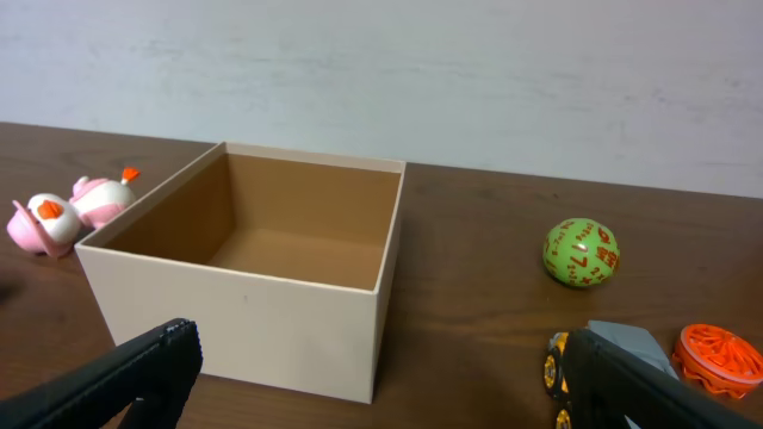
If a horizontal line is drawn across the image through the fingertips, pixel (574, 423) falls below it.
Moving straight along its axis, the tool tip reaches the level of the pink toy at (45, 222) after 23.9 cm.
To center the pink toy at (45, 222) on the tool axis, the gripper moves 30.3 cm to the left and 8.1 cm down.
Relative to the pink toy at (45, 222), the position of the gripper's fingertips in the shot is lower.
